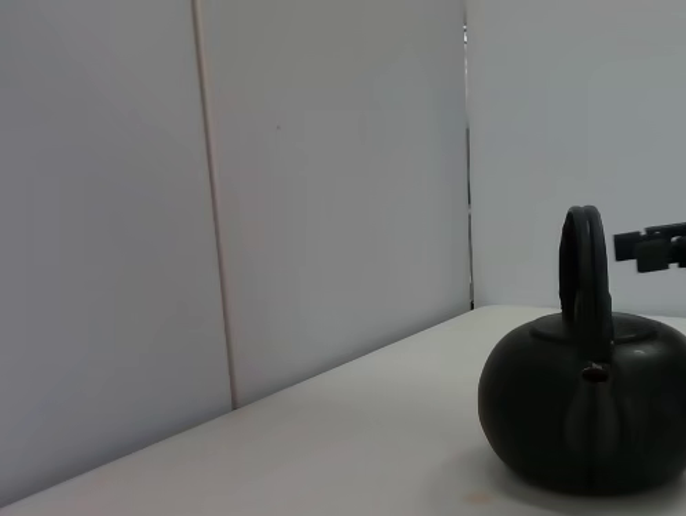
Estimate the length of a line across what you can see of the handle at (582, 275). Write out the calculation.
True span ≈ 8.5 cm
Opposite edges: (576, 206), (591, 360)
Span in pixels = √((591 - 576)² + (360 - 206)²) = 155 px
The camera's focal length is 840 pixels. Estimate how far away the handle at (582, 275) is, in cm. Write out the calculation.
Depth = focal length × true span / span in pixels = 840 × 8.5 / 155 = 46.1 cm
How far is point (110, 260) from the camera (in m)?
0.545
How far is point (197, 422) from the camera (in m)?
0.625
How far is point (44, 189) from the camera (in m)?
0.501
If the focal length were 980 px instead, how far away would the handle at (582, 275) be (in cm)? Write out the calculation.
Depth = focal length × true span / span in pixels = 980 × 8.5 / 155 = 53.7 cm
